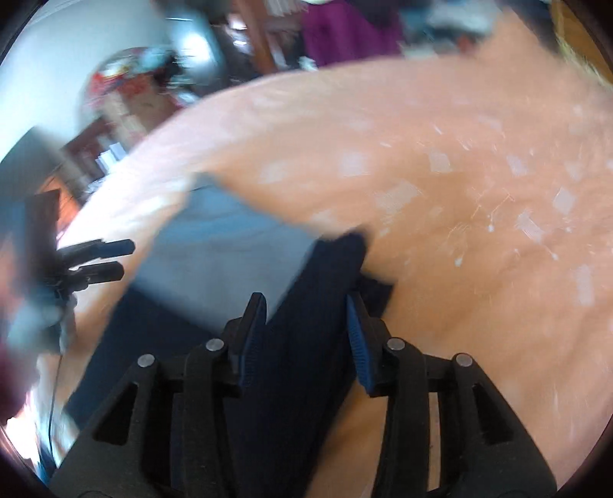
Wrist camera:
What's the camera's distance to the spot at x=127, y=170? Tell me briefly. 647 mm or so.
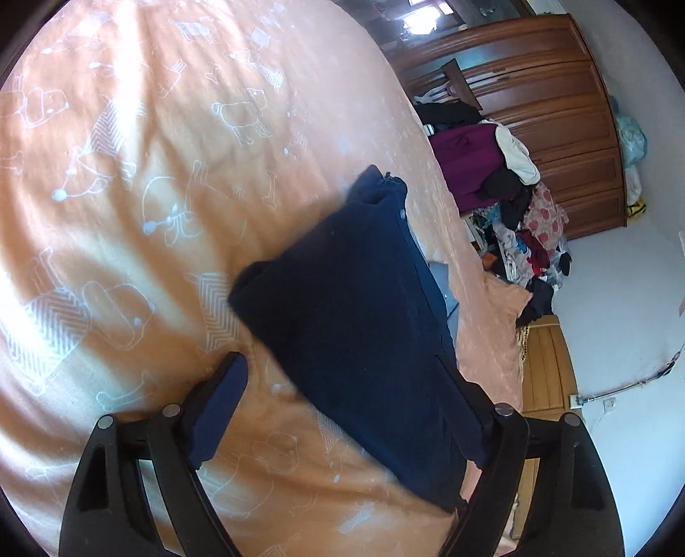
What's the camera's distance to the spot at x=549, y=353? Tell me briefly. 1229 mm or so.
